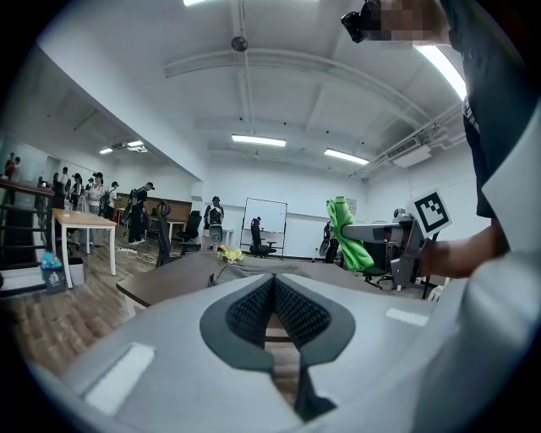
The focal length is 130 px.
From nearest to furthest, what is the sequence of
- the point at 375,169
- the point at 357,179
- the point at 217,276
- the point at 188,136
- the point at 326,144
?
1. the point at 217,276
2. the point at 188,136
3. the point at 326,144
4. the point at 375,169
5. the point at 357,179

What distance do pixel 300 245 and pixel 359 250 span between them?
152.62 inches

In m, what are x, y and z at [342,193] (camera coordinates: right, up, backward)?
(2.418, 0.685, -4.036)

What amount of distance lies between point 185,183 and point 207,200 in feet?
3.369

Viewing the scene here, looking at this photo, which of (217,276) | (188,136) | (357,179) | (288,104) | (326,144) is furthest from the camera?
(357,179)

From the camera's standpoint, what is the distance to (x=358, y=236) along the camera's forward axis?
191 mm

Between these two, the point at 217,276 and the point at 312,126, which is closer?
the point at 217,276

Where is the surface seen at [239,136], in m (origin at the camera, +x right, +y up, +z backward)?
(-0.689, 1.610, -2.400)

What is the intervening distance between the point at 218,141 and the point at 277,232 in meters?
3.218

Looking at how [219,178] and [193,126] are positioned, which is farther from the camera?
[219,178]

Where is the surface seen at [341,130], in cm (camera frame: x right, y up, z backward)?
(166.6, 198.3, -252.5)

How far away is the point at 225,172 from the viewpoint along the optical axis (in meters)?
3.874

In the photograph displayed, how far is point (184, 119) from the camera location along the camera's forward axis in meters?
2.141

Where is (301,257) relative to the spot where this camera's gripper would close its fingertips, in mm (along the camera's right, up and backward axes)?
(903, -1350, -3733)

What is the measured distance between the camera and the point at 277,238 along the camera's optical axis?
3.713 meters

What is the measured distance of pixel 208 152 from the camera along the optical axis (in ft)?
11.786

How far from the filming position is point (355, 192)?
13.344ft

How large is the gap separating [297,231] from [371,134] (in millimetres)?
3368

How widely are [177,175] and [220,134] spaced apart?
2.152 meters

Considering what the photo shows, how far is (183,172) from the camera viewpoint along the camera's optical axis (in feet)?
12.323

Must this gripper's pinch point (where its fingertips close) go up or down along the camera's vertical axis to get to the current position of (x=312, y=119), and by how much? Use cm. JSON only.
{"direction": "up", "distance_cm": 205.1}

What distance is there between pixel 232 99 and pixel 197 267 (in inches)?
117.00

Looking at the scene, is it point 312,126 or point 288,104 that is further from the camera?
point 312,126

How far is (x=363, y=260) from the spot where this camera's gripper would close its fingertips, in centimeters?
16.0

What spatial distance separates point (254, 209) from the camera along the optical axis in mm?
3579

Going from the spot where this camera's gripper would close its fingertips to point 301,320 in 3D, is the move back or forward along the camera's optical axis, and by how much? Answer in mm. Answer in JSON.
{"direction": "back", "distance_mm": 36}

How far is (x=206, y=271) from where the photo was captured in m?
0.609
